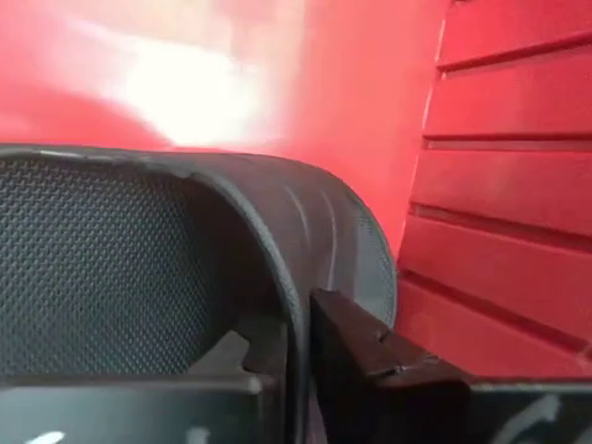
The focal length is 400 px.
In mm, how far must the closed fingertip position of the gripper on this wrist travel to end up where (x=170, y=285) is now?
45

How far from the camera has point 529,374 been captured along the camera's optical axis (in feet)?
0.46

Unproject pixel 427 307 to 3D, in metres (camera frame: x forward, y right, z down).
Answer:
(0.176, 0.055, 0.036)

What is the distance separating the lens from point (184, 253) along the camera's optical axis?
129 millimetres

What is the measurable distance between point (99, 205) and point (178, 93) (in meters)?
0.05

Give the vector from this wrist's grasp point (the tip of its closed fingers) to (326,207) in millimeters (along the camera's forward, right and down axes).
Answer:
(17, 9, -23)

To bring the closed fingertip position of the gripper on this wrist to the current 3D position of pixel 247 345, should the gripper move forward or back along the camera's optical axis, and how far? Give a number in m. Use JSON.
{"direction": "back", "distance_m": 0.043}

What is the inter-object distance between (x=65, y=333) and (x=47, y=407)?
9.4 cm

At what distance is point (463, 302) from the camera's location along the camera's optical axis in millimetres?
163

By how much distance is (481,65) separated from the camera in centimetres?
16.7

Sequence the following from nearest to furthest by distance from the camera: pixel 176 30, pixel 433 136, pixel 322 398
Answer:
1. pixel 322 398
2. pixel 176 30
3. pixel 433 136

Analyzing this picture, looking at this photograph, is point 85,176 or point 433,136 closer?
point 85,176

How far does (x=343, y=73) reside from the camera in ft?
0.55

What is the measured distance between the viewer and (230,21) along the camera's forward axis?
142 mm

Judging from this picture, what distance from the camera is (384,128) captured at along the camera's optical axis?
0.588ft

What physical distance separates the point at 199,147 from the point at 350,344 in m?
0.10

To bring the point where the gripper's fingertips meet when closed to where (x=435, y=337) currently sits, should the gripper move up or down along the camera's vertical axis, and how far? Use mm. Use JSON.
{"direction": "down", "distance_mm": 29}

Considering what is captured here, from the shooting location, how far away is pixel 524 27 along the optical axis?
5.96 inches

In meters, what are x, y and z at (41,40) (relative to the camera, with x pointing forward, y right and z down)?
(0.116, -0.079, -0.056)

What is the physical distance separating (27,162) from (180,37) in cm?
6.7

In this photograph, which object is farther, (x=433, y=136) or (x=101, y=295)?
(x=433, y=136)

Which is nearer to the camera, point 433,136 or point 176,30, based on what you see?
point 176,30

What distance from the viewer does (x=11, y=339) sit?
0.349 feet

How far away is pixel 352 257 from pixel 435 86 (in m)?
0.09

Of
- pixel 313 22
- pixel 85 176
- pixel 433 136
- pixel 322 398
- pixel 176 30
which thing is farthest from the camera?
pixel 433 136

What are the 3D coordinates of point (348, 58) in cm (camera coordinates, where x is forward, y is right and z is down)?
(16.6, 2.1, -6.7)

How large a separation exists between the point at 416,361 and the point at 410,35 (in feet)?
0.51
